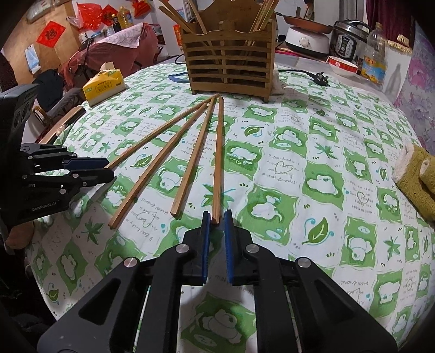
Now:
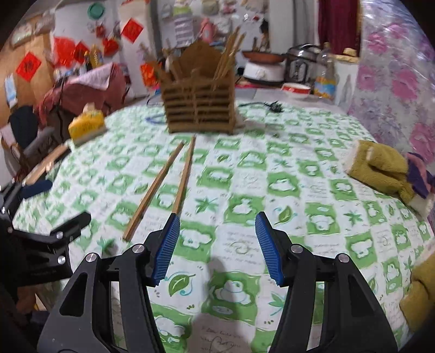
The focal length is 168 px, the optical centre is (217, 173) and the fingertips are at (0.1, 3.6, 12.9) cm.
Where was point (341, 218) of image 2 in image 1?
[380, 247]
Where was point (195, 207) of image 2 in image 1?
[203, 197]
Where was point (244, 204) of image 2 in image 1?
[268, 205]
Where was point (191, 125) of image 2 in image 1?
[218, 85]
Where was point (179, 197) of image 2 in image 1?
[185, 179]
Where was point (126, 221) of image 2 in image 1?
[118, 204]
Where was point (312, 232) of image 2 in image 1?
[345, 262]
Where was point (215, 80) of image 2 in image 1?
[251, 34]
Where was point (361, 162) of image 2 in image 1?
[413, 174]
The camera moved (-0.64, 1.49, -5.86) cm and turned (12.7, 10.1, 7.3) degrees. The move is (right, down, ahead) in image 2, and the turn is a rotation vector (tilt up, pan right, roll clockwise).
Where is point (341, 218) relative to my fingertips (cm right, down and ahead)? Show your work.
Same point in image 1: (380, 247)
Lens distortion: too large to triangulate
Depth by eye ~ 15.3 cm
Right of the camera ~ 14.6 cm
Down from the camera ~ 5.3 cm
Offset = (right, down, depth) - fingertips = (14.6, 5.3, 15.3) - (0.1, 3.6, 12.9) = (14.5, 1.7, 2.4) cm
If I closed now, would that point be between the fingertips? no
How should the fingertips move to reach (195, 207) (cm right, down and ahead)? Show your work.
Same point in image 1: (203, 197)
Lens distortion: small
Corrected for the turn = (203, 197) rotated by (-12.7, -10.1, -7.3) degrees = (177, 242)
Disparity in y = 242 - 207 = 35 px
Pixels from centre = 242 - 173 = 69 px
Depth = (focal length * move down - pixels from centre * move ahead) / disparity = (168 * 1.49 - 69 * (-5.86)) / 35 = (250.32 - (-404.34)) / 35 = 654.66 / 35 = 18.7 cm
Right of the camera ~ -2.6 cm
Down from the camera ~ 3.8 cm
Offset = (right, down, depth) - fingertips = (-2.6, 3.8, 18.7) - (0.1, 3.6, 12.9) = (-2.7, 0.2, 5.8) cm
If I closed now, would that point be between the fingertips? no
